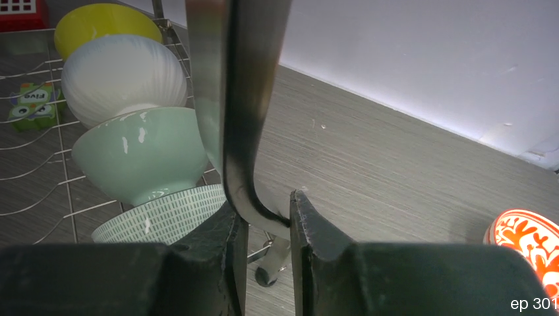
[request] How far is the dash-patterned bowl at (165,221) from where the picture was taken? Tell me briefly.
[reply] Looks like 19.1 cm.
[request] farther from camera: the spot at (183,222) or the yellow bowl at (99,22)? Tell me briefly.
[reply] The yellow bowl at (99,22) is deeper.
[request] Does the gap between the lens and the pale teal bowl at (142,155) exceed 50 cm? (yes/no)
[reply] no
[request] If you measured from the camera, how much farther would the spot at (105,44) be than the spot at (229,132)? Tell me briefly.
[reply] Roughly 17.1 cm.
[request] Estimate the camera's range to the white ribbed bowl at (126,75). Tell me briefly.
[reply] About 23.8 cm.
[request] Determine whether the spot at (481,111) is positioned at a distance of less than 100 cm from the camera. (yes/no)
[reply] yes
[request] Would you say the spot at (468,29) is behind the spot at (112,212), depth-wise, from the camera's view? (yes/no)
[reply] yes
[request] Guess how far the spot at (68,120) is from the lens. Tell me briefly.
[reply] Roughly 36.8 cm.
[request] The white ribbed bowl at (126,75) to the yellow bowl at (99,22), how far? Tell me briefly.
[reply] That's roughly 8.0 cm.
